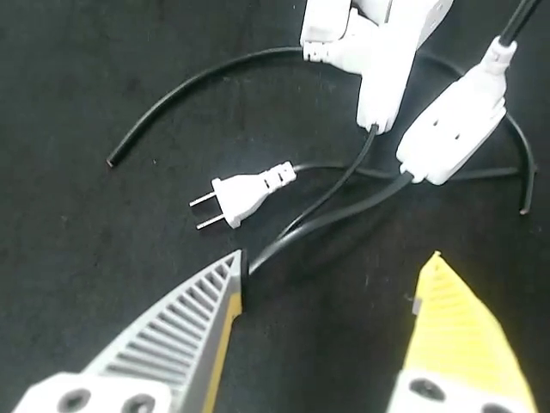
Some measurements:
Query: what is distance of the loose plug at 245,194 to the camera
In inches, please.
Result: 7.1 inches
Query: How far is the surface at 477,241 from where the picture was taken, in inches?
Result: 7.3 inches
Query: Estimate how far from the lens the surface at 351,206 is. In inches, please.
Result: 7.4 inches
